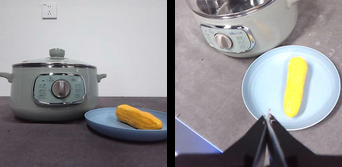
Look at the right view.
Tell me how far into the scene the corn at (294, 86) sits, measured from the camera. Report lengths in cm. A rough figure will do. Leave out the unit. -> 35
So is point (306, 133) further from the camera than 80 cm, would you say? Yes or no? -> no
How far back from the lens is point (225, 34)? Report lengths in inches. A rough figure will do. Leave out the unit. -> 14
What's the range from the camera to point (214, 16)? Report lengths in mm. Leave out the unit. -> 351
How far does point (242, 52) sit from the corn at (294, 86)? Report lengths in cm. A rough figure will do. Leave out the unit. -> 14
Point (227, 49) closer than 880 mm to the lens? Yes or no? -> yes
